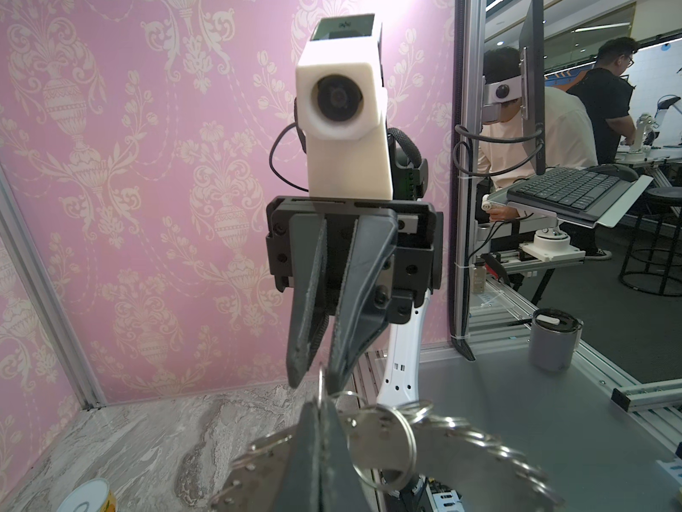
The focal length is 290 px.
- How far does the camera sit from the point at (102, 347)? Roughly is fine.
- about 72 cm
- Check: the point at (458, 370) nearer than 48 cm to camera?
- no
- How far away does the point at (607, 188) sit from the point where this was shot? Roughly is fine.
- about 62 cm
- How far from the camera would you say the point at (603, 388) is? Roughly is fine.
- about 65 cm
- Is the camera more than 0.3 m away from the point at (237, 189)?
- yes
